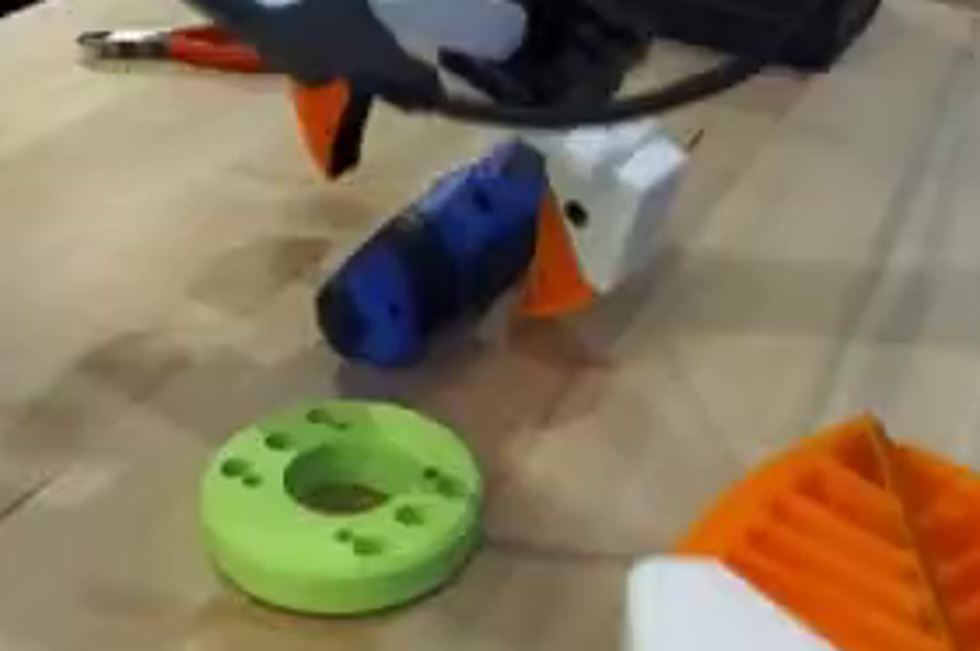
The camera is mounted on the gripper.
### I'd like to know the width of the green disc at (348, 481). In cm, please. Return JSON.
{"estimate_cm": 8.5}

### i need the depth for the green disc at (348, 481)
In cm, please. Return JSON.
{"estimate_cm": 42.9}

